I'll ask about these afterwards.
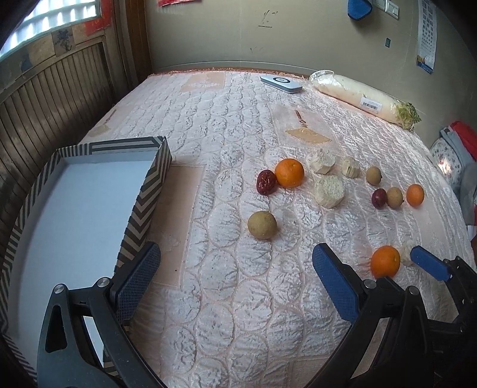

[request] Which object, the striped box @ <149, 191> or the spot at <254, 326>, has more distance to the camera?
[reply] The striped box @ <149, 191>.
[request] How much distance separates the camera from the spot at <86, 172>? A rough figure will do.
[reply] 20 cm.
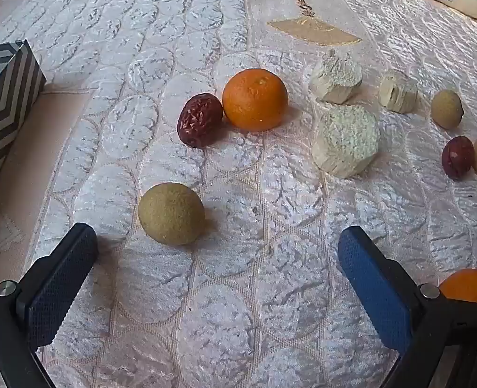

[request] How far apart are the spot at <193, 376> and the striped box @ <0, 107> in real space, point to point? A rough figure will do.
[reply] 16 cm.
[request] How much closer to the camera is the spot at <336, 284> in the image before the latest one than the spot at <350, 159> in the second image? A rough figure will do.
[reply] 5 cm.
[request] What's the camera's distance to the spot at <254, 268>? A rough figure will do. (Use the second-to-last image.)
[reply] 14 cm.
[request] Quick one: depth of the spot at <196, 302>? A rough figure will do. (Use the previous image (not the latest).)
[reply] 12 cm.
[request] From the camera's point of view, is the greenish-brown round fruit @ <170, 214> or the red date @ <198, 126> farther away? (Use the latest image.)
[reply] The red date.
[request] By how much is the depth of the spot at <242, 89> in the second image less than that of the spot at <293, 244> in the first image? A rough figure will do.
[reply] 3 cm.
